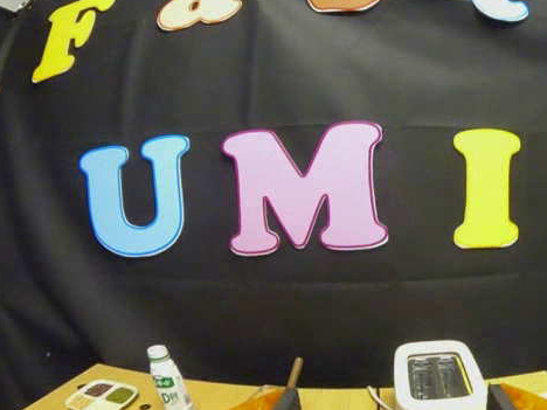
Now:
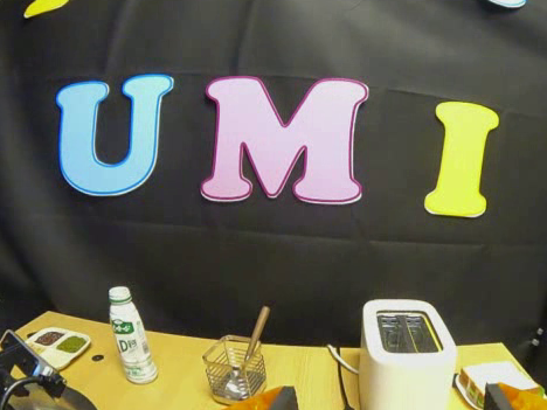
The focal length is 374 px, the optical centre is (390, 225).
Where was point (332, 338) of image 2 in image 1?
[372, 379]
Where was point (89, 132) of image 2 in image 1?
[116, 196]
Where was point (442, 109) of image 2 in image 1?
[460, 139]
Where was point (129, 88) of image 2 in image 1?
[147, 150]
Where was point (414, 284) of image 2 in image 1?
[451, 319]
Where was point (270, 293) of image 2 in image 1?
[308, 341]
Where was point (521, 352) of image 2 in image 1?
out of view
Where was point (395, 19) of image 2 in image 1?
[398, 50]
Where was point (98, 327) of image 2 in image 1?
[144, 379]
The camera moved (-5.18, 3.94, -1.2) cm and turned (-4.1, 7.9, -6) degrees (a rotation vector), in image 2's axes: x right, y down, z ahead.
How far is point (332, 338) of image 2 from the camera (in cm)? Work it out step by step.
Match in image 1: (372, 379)
Lens distortion: too large to triangulate
Estimated depth ≈ 91.6 cm
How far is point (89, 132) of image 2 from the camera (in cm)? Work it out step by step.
Match in image 1: (116, 196)
Lens distortion: too large to triangulate
Estimated depth ≈ 65.3 cm
